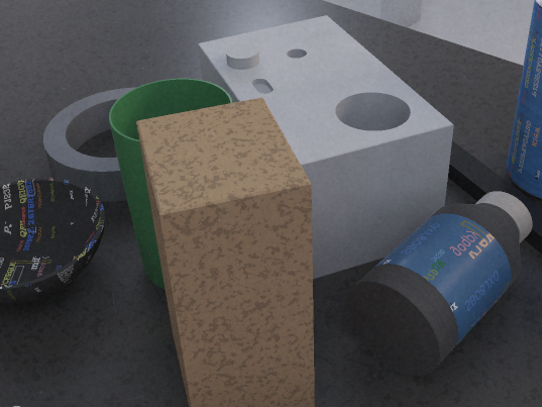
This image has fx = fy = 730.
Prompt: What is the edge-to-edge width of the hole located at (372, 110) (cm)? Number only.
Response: 3.9

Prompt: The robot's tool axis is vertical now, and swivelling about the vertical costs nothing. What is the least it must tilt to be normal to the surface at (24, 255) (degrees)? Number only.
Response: 0

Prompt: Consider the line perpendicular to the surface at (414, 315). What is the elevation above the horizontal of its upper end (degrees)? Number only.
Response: 0

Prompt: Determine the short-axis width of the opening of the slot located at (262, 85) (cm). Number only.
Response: 0.9

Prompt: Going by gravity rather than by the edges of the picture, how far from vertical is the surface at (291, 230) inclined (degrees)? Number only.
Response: 0

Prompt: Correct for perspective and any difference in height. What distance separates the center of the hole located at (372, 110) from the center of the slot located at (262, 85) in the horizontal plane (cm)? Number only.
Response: 6.7

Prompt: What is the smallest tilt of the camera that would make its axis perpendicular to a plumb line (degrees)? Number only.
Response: 39

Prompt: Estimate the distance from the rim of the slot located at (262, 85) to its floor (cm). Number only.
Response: 0.4

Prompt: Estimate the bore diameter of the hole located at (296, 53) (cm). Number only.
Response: 1.2

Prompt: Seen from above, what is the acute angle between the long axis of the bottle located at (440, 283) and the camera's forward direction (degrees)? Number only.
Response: 44

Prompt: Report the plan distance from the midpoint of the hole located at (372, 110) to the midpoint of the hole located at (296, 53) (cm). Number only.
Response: 8.0

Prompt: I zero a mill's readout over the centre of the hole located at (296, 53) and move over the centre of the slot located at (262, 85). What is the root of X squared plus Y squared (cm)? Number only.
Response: 4.4

